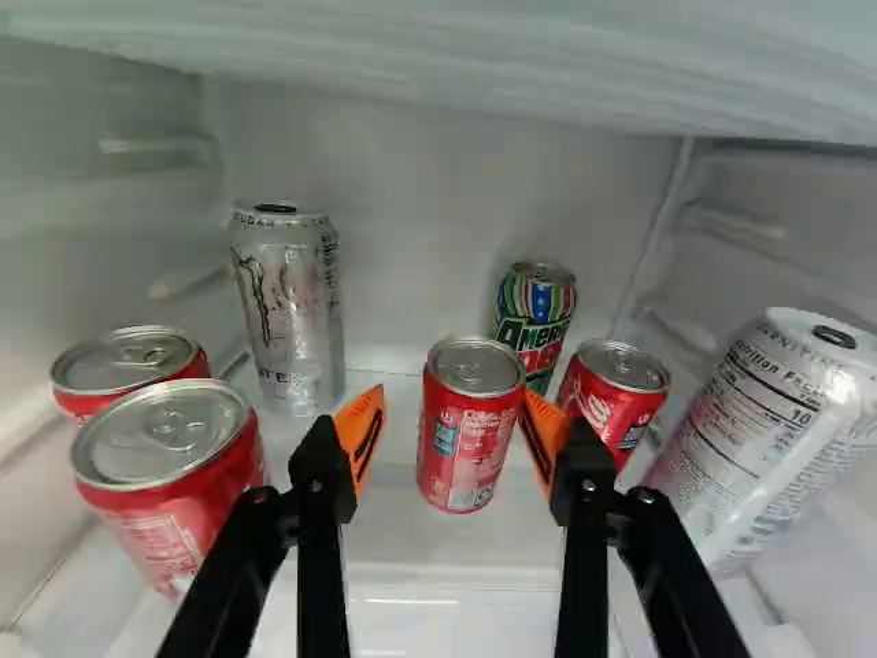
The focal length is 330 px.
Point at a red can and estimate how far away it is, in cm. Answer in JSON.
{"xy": [469, 444], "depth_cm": 17.4}
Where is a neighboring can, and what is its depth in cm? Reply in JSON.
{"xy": [620, 388], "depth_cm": 18.1}
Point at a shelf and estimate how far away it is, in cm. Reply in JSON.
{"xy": [385, 527], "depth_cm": 20.8}
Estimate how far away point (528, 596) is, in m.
0.185
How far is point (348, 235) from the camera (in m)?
0.282
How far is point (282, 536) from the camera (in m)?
0.111
